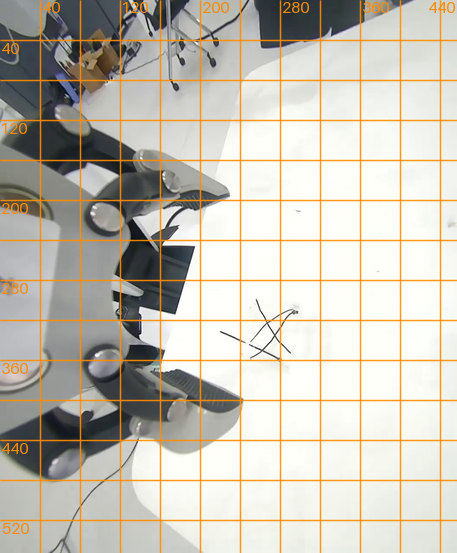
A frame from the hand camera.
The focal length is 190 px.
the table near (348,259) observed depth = 29.1 cm
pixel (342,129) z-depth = 36.3 cm
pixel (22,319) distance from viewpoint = 4.2 cm
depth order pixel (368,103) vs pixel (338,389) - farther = pixel (368,103)
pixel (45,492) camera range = 121.8 cm
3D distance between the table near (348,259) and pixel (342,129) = 26.8 cm
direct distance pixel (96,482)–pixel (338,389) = 161.1 cm
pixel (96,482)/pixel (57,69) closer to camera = pixel (96,482)
